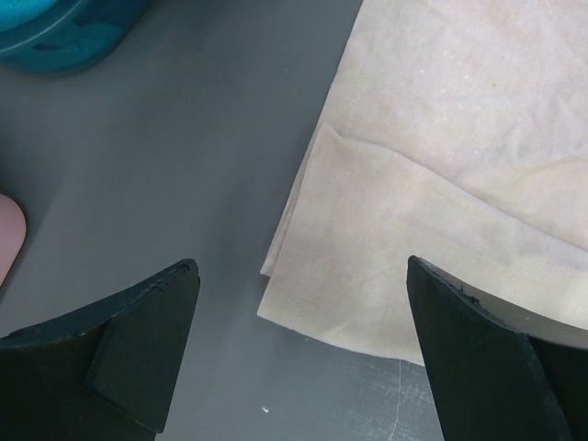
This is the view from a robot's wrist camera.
| the tan cloth at (x=470, y=89) left-right relation to gripper | right |
| forward gap from the fingertips along the approach axis to the tan cloth at (x=470, y=89) | 14.0 cm |
